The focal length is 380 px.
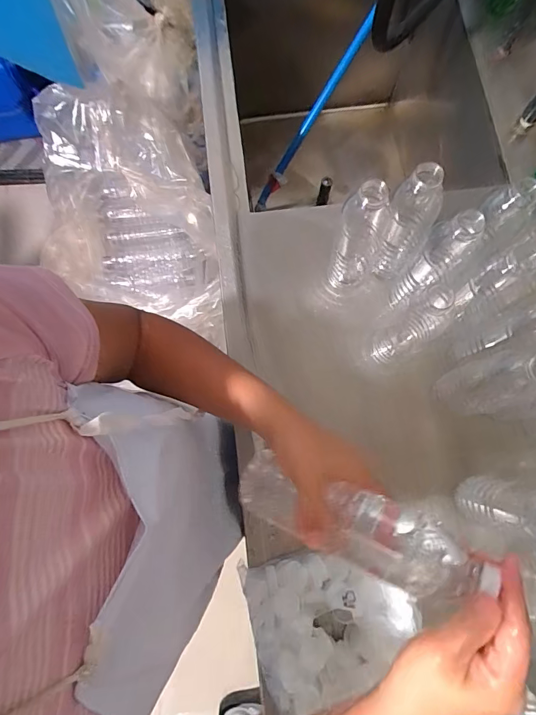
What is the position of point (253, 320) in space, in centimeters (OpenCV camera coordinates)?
(-2.2, -5.7, 59.0)

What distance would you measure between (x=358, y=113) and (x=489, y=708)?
127.2 cm

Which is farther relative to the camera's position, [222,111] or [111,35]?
[111,35]

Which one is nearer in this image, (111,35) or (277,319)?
(277,319)

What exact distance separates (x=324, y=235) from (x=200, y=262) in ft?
1.287

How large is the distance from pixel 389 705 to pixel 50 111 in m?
1.028

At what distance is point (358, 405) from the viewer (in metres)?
0.608

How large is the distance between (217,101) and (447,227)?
0.515m

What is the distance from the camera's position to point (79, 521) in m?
0.238

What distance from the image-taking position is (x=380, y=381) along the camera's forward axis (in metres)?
0.601

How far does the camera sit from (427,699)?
25.3cm

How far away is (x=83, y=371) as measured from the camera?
0.309 m

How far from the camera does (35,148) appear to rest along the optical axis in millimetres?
1771

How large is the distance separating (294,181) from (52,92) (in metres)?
0.577

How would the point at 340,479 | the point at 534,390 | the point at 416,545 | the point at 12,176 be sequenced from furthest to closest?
the point at 12,176 → the point at 534,390 → the point at 340,479 → the point at 416,545

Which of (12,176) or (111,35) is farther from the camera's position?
(12,176)

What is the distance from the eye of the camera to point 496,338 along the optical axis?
0.464 meters

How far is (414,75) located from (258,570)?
1.202 metres

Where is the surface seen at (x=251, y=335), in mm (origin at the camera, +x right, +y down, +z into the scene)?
(-26, -35, 600)

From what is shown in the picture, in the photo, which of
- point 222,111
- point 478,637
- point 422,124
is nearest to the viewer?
point 478,637

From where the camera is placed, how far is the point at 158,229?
996 mm

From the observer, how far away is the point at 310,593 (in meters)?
0.479

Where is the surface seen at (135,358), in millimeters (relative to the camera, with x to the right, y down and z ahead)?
(-143, 1, 416)
